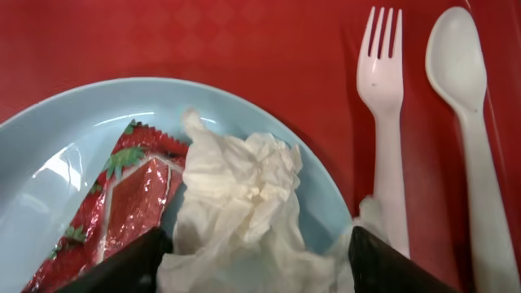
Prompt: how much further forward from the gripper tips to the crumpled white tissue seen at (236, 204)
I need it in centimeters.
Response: 1 centimeter.

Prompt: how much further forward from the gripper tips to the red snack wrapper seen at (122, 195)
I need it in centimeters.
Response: 2 centimeters.

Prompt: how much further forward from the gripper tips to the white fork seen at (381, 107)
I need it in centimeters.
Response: 6 centimeters.

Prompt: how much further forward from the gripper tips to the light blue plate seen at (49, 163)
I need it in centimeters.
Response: 4 centimeters.

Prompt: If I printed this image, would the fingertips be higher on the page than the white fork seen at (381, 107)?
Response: No.

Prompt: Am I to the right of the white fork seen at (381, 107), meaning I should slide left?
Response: No.

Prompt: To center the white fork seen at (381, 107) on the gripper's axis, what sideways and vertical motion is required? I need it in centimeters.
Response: The sideways and vertical offset from the gripper's axis to the white fork seen at (381, 107) is 6 centimeters right and 3 centimeters up.

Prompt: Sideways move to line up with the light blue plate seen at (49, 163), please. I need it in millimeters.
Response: Roughly 101 millimeters left for the light blue plate seen at (49, 163).

